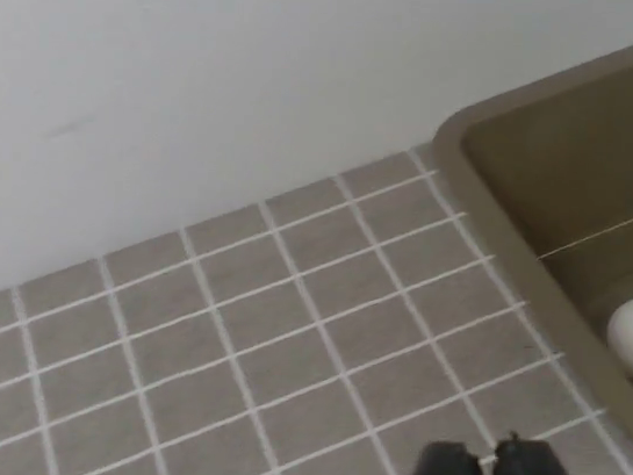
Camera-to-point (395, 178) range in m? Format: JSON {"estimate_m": 0.612}
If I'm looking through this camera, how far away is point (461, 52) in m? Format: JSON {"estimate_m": 0.605}
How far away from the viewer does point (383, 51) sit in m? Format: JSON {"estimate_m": 0.591}
